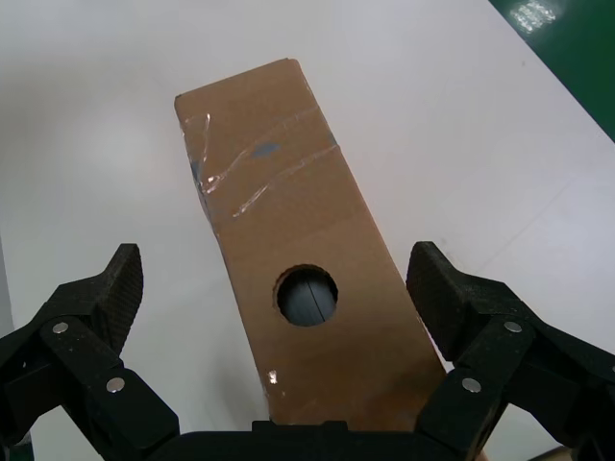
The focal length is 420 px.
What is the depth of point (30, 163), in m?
0.451
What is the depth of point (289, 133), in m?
0.157
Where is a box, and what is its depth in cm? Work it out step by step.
Position in the image: (348, 364)
Edge pixels: (231, 284), (378, 233)
Size in pixels = sqrt((378 - 231)^2 + (284 - 233)^2) = 156 px
Physical size: about 5.2 cm
Distance from the camera = focal length * physical size / size in pixels = 420 * 5.2 / 156 = 14.0 cm
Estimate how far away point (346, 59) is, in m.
0.463
